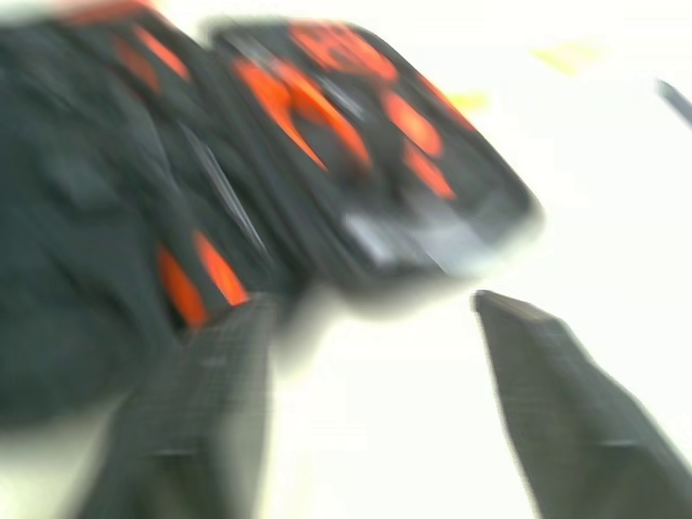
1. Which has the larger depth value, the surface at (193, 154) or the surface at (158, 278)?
surface at (193, 154)
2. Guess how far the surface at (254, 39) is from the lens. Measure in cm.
28.9
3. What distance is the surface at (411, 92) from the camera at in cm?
29.1
